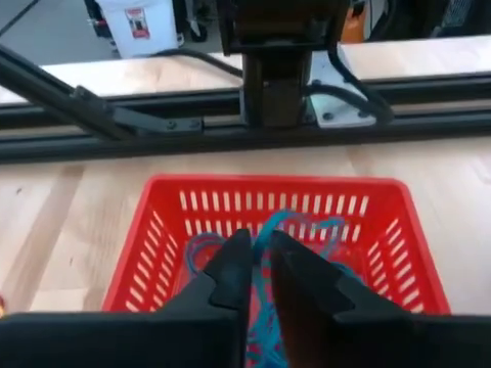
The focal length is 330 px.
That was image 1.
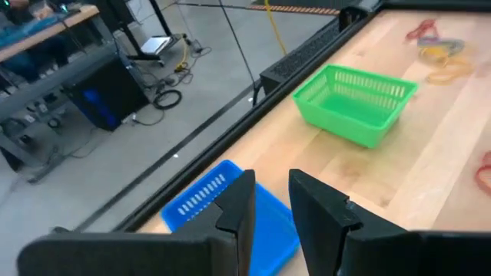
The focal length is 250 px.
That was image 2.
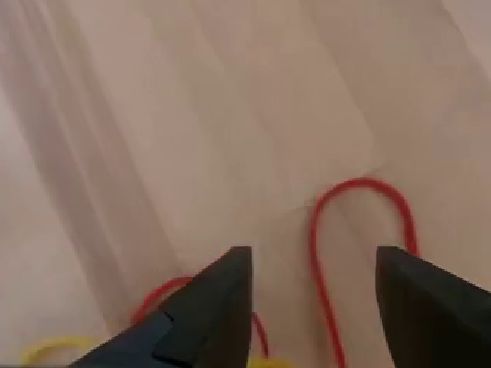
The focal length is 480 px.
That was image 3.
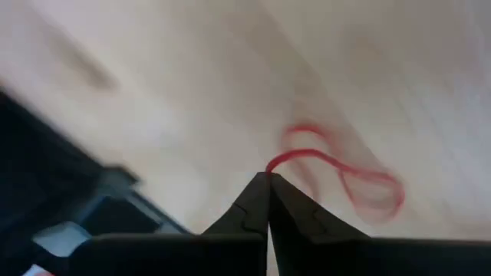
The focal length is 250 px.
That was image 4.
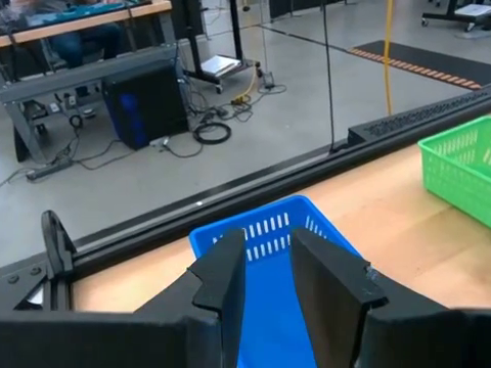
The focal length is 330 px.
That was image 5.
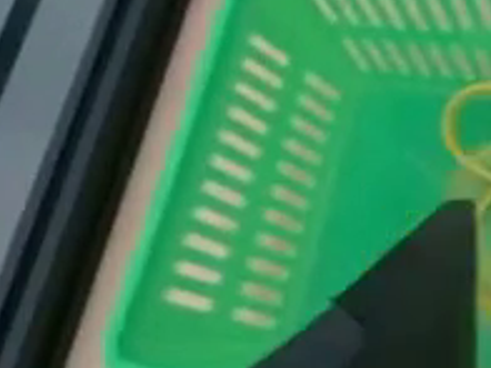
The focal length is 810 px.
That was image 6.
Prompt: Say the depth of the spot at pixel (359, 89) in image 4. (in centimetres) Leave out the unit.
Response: 10.2

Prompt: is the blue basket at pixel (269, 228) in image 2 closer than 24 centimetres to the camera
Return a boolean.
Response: false

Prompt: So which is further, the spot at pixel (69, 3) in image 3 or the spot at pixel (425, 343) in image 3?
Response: spot at pixel (69, 3) in image 3

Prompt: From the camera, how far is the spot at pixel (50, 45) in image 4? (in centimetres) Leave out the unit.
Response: 14.2

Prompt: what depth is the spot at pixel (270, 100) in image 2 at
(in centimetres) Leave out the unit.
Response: 48.1

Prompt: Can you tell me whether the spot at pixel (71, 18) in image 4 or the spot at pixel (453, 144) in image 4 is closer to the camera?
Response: spot at pixel (453, 144) in image 4

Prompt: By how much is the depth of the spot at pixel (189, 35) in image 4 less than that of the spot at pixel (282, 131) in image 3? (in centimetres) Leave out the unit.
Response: 2.9

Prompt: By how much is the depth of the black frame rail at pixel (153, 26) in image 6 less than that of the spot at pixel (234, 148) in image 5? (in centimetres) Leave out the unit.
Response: 189.2

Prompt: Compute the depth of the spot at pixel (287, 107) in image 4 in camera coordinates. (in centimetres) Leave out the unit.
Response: 11.9

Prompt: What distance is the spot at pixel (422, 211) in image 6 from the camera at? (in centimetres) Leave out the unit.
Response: 23.1

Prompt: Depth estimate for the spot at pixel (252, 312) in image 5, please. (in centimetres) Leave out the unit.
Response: 27.9

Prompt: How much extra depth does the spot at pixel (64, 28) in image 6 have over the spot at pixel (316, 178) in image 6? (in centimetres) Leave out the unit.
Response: 138.4

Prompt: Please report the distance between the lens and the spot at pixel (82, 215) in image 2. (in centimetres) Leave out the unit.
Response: 159.0

